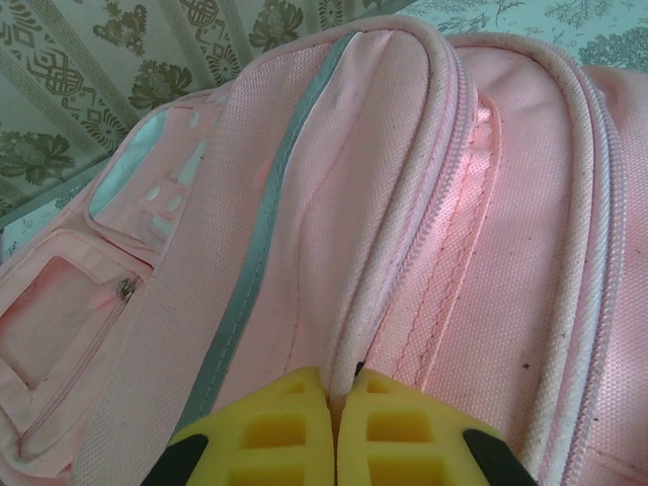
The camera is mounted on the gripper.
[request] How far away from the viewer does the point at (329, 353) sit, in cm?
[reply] 8.0 centimetres
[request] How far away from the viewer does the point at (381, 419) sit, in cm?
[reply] 7.0 centimetres
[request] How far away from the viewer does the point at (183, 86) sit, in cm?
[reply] 41.9 centimetres
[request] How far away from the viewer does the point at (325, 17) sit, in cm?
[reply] 45.3 centimetres
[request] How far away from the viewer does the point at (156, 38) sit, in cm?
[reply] 36.5 centimetres
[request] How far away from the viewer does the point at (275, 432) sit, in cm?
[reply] 7.0 centimetres
